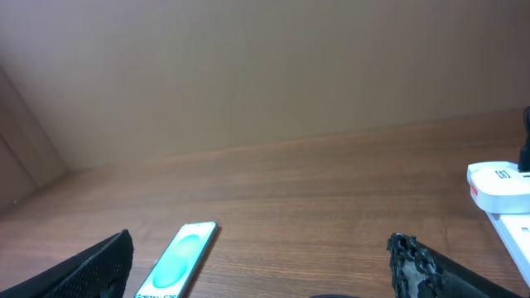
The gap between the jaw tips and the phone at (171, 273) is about 31.2 centimetres.
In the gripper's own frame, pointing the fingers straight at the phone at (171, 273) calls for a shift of 12.1 centimetres left and 22.6 centimetres down.
